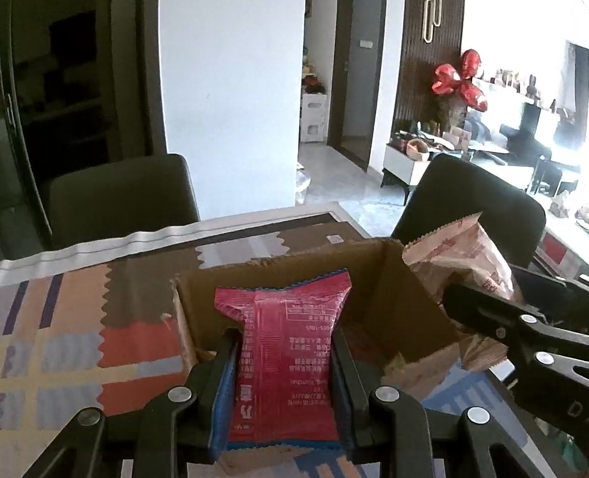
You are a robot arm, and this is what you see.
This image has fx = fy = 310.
**Question:** Depth of point (84, 366) from the viewer?
**Answer:** 0.315 metres.

**Question:** Depth of point (399, 409) from the viewer?
**Answer:** 0.065 metres.

**Question:** Depth of point (150, 380) from the viewer?
**Answer:** 0.317 metres.

**Question:** Depth of point (521, 181) from the viewer?
**Answer:** 2.690 metres.

